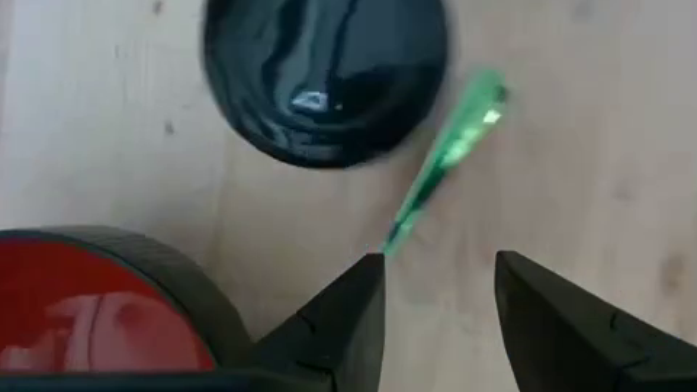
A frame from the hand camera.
the thin green strip at pixel [445, 163] vs the red lid at pixel [55, 304] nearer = red lid
Euclidean distance the red lid at pixel [55, 304] to the spot at pixel [201, 323] (cm) = 5.6
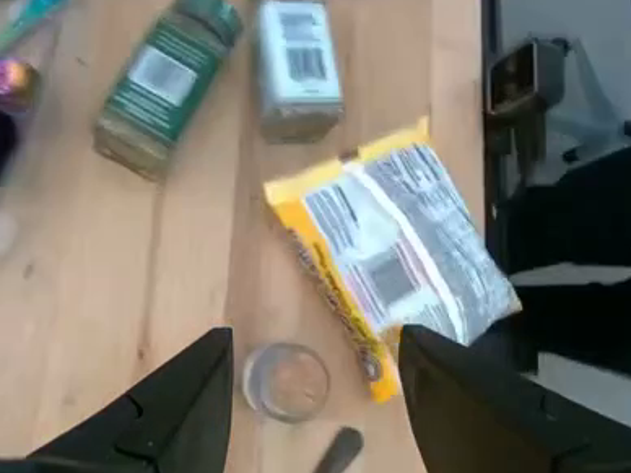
the snack packet at pixel [392, 270] vs the small round lid at pixel [285, 379] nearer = small round lid
Euclidean distance the small round lid at pixel [285, 379] to the spot at pixel [496, 259] (cm) = 20.6
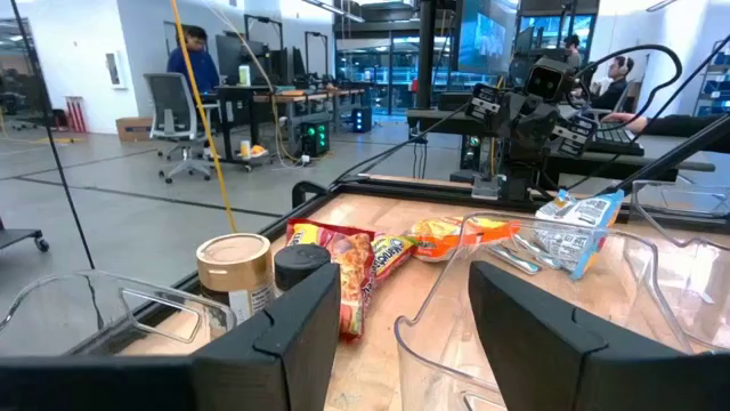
the spot at pixel [252, 55] vs the blue-and-white food packet at pixel [576, 233] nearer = blue-and-white food packet at pixel [576, 233]
Euclidean distance the spot at pixel [99, 107] to the spot at pixel [252, 55] (cm) = 287.9
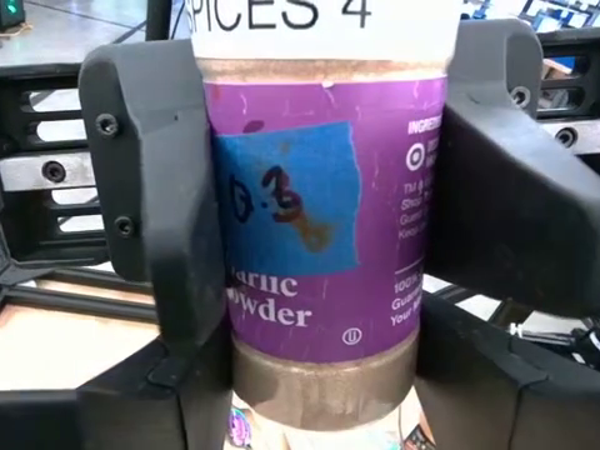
the spot at pixel [118, 248] vs the spot at pixel [228, 158] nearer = spot at pixel [228, 158]
Euclidean distance the garlic powder jar at pixel [319, 236] to the spot at pixel [255, 290] (cm) = 1.7
